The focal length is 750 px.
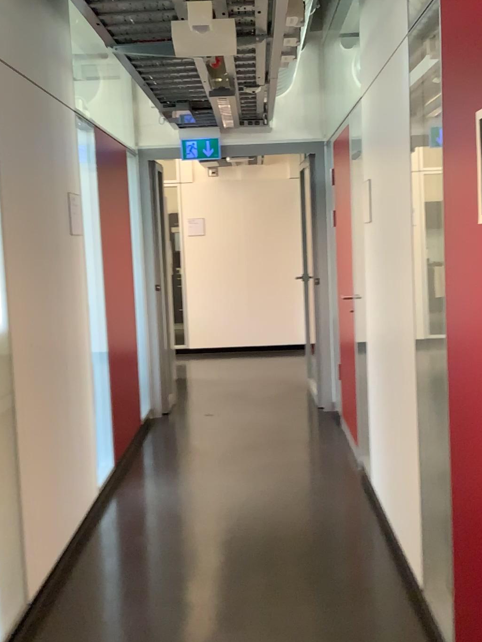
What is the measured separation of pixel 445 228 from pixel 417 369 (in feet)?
2.25

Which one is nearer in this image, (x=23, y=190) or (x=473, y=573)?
(x=473, y=573)

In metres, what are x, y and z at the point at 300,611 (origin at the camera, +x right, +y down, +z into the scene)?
(0.23, 1.11, 2.91)

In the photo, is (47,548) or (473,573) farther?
(47,548)

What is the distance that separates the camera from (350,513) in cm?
388

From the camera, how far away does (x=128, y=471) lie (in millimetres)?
4709

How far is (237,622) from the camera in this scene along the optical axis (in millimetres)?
2853

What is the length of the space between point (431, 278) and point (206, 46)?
1244 millimetres

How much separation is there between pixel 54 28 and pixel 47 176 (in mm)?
734

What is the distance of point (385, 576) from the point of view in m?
3.15

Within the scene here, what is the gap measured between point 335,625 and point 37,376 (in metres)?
1.52

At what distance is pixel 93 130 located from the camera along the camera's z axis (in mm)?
4336

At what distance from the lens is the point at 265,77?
14.4ft

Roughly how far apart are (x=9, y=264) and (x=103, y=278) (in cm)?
172

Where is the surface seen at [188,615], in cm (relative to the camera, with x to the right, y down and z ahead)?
(-20, 113, 292)

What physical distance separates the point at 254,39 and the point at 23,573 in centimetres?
244

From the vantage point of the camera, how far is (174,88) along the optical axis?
14.0 feet

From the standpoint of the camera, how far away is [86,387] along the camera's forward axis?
159 inches

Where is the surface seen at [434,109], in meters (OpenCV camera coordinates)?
(0.62, -0.68, 2.38)

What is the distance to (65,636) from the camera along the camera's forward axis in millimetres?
2804
